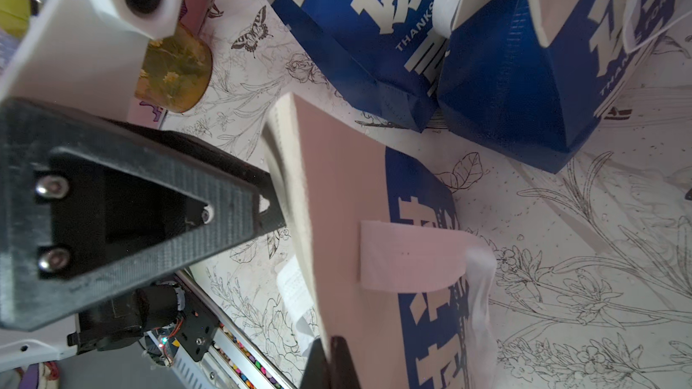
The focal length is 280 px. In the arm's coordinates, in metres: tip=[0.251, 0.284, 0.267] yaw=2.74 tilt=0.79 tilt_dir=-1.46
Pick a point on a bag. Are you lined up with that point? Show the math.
Bag: at (443, 336)
Where the gripper would land if it went straight down: (430, 287)
Offset right in the picture ≈ 0.027 m
Offset up in the picture ≈ -0.010 m
Picture right, in the arm's axes = (cos(yaw), sin(yaw)) = (cos(2.74), sin(2.74)) = (-0.920, 0.391)
Picture up, in the arm's axes = (-sin(yaw), cos(yaw)) = (-0.391, -0.920)
Move = offset right × picture right + offset up × picture up = 0.027 × (-0.920, 0.391) + (-0.010) × (-0.391, -0.920) = (-0.021, 0.020) m
Goal = tip + move = (0.251, 0.284) + (-0.021, 0.020) = (0.230, 0.304) m
Distance to move = √((-0.021)² + 0.020²) = 0.029 m
Lined up (within 0.02 m)? 0.029 ≥ 0.02, so no
